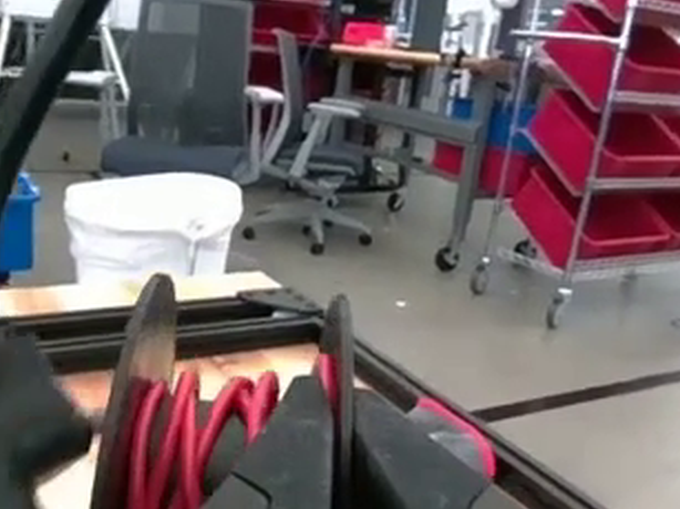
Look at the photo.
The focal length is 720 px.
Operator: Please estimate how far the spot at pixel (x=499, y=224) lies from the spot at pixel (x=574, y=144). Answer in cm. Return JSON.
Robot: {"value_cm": 73}
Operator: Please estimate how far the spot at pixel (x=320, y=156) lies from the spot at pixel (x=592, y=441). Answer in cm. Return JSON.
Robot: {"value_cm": 198}
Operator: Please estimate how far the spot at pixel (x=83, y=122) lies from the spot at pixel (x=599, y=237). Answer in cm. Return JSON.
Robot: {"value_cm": 365}
